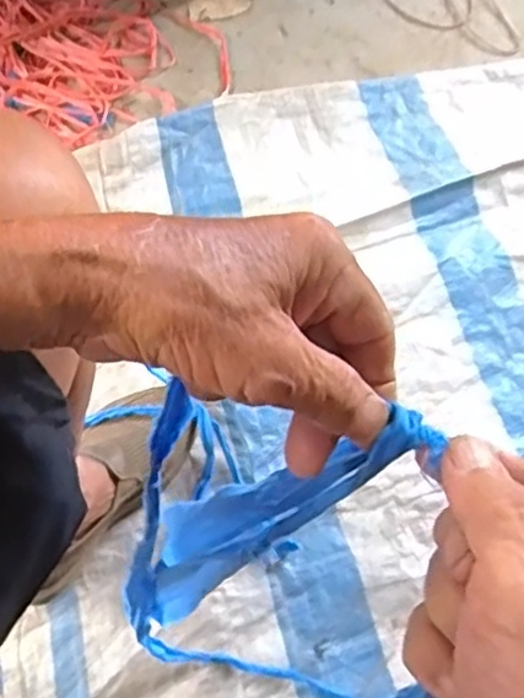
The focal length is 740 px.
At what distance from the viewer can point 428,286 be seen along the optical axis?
0.963 meters

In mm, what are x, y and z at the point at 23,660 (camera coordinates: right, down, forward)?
(-231, 299, 705)

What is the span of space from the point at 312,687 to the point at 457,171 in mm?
662

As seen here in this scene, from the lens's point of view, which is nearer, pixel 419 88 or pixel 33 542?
pixel 33 542

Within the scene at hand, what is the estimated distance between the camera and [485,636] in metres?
0.237

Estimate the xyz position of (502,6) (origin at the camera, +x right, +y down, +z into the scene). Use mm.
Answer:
(376, -556, 1250)

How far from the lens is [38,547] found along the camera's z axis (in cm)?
38.8

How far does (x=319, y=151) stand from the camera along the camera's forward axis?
105.5 cm

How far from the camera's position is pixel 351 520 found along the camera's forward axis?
32.19 inches

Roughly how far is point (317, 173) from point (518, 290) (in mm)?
292

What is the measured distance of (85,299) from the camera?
9.09 inches

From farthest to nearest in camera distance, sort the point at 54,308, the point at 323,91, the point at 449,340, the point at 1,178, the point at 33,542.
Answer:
the point at 323,91, the point at 449,340, the point at 33,542, the point at 1,178, the point at 54,308

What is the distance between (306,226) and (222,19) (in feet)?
3.338

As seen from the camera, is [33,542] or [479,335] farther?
[479,335]

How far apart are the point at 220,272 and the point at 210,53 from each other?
38.89 inches

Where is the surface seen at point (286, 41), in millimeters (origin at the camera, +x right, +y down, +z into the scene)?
(34, -486, 1156)

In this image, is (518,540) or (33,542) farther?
(33,542)

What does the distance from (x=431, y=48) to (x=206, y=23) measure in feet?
1.143

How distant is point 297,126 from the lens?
3.501 feet

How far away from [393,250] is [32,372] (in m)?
0.717

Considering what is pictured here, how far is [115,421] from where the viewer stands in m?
0.783

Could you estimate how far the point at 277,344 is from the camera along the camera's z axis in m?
0.251

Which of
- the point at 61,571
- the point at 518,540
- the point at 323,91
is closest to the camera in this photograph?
the point at 518,540
